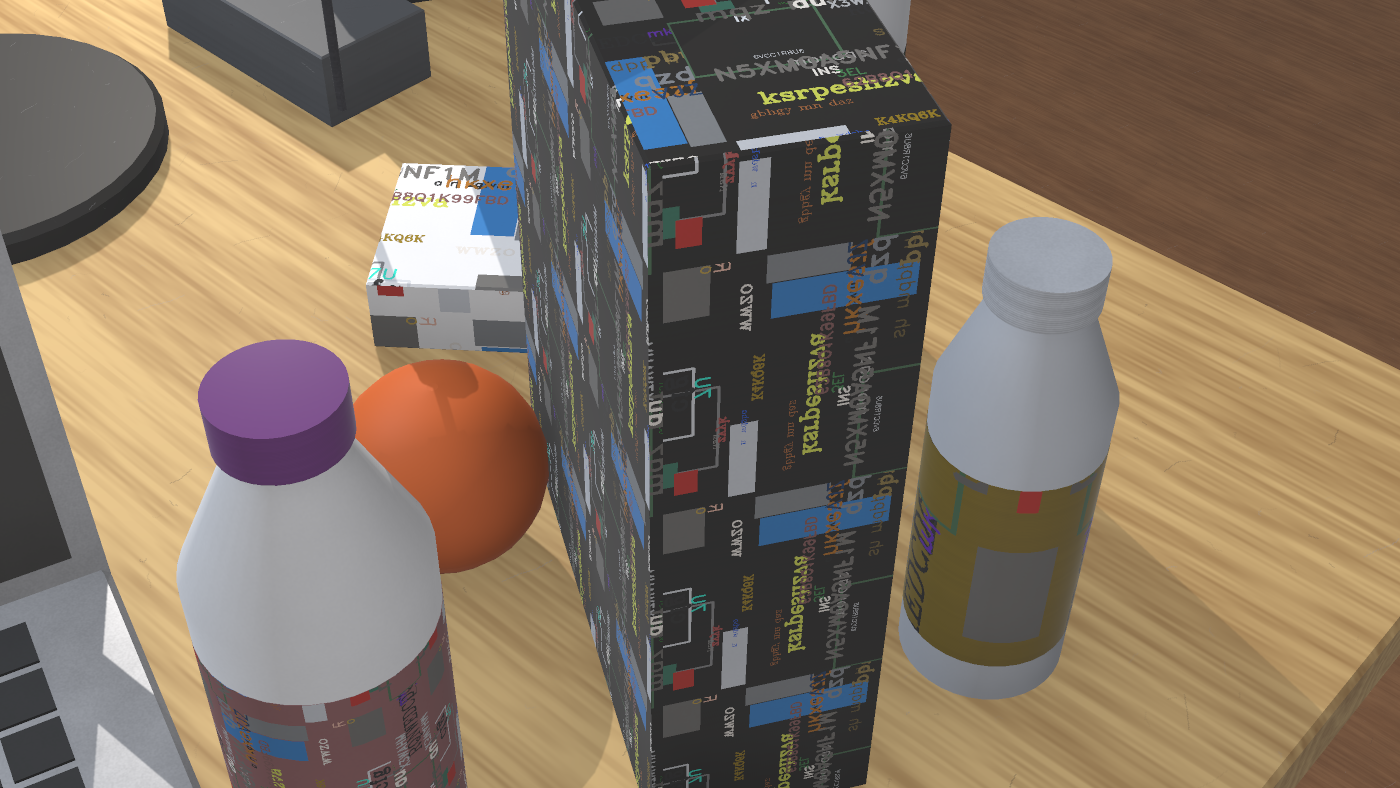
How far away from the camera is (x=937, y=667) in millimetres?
508

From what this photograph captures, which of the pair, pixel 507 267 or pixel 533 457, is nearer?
pixel 533 457

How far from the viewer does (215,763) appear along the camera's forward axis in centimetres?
48.9

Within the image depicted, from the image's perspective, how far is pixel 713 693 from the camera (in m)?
0.440

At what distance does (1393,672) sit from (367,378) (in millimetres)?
1288

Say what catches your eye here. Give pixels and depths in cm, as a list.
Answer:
- bottle (1011, 466): 44.6 cm

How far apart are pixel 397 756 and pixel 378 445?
121mm

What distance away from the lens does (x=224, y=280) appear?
645mm

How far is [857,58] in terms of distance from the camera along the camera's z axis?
0.357 meters

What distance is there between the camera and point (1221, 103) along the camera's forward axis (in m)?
2.319

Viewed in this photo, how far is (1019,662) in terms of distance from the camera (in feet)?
1.637

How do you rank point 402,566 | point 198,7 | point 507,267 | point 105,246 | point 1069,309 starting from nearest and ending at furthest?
point 402,566 < point 1069,309 < point 507,267 < point 105,246 < point 198,7

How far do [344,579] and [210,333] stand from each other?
279 mm

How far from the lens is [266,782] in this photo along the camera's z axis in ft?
1.327

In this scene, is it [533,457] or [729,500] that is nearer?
[729,500]

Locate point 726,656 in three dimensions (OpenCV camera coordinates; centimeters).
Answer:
(0.6, 6.4, 43.1)

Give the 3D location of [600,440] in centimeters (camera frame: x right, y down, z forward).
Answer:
(-2.5, 1.2, 44.2)

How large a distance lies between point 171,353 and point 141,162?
0.102 metres
